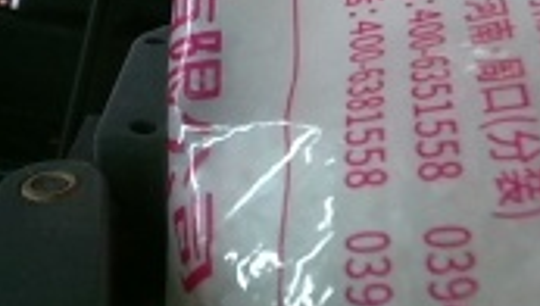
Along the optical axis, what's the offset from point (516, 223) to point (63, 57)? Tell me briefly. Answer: by 181.9 cm
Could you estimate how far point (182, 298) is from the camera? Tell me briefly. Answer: 7.9 cm from the camera.
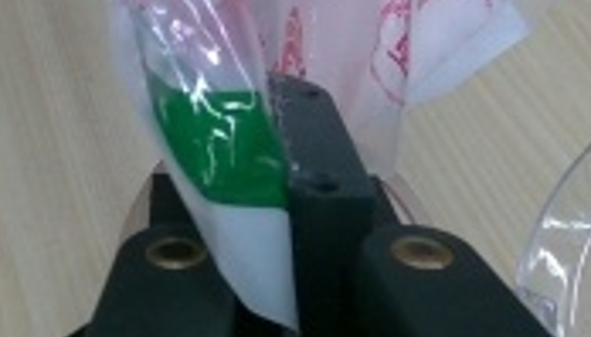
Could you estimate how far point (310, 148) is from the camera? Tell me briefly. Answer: 8.8 cm from the camera.
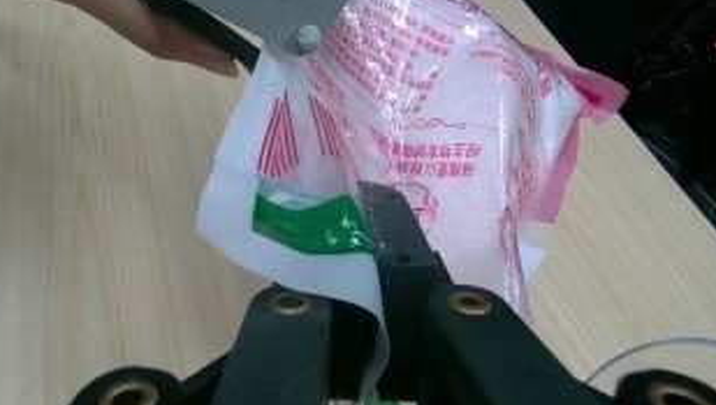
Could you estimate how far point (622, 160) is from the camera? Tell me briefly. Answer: 51.2 cm from the camera.
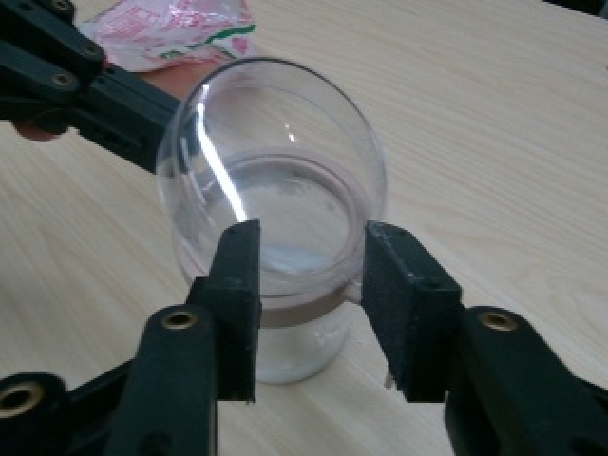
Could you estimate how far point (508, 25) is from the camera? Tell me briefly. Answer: 43.6 cm from the camera.
